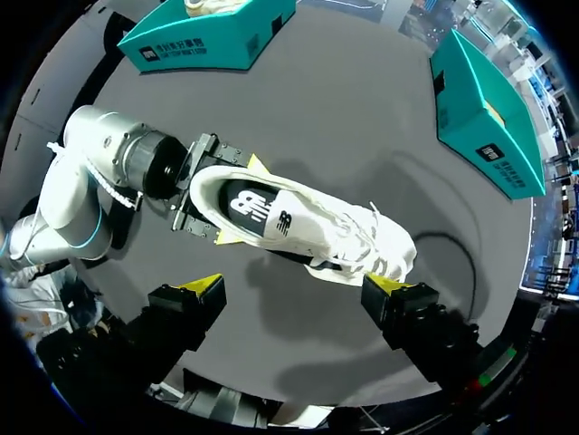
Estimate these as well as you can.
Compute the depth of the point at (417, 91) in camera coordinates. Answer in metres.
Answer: 0.291 m
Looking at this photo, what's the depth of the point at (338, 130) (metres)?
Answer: 0.284 m
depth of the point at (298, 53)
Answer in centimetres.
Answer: 30.0 cm
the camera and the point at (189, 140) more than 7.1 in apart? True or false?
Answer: true
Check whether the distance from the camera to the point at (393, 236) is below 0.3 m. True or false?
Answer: true
